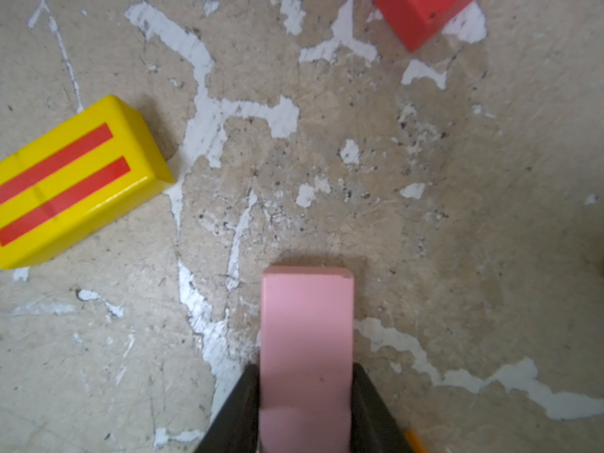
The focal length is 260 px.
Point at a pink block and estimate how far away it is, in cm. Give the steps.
Position in the image: (306, 314)
Edge pixels: (260, 365), (352, 367)
Span in pixels = sqrt((352 - 260)**2 + (367 - 365)**2) = 92 px
Physical span ~ 3.0 cm
Distance from the camera = focal length * physical span / span in pixels = 260 * 3.0 / 92 = 8.5 cm
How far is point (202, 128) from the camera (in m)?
0.10
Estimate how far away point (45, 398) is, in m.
0.10
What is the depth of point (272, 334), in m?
0.09
